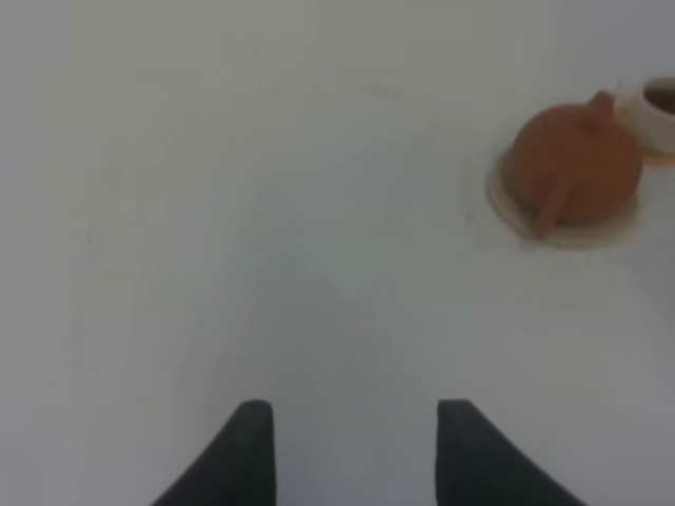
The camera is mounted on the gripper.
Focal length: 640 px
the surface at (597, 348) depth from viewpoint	38.4 centimeters
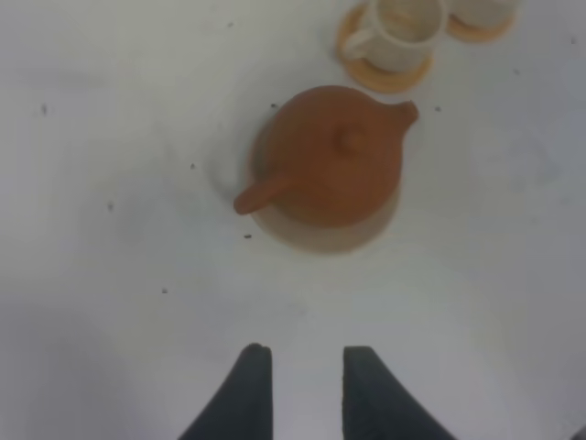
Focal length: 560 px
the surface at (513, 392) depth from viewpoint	36.1 centimeters
